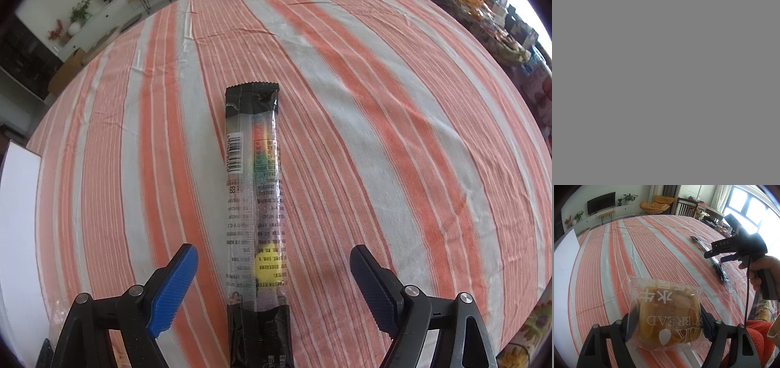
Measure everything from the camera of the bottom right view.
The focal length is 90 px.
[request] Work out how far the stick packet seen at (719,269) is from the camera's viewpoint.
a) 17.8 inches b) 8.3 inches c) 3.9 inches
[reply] b)
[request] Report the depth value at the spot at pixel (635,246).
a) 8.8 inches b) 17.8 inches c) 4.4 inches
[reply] a)
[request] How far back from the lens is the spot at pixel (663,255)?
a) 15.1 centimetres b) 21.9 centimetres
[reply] b)
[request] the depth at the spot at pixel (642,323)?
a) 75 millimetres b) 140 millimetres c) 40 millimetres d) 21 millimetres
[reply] a)
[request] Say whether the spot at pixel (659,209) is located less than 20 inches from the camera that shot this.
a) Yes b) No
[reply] b)
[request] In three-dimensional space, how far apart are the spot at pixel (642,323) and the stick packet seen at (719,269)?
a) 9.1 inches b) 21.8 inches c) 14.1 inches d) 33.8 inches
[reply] a)
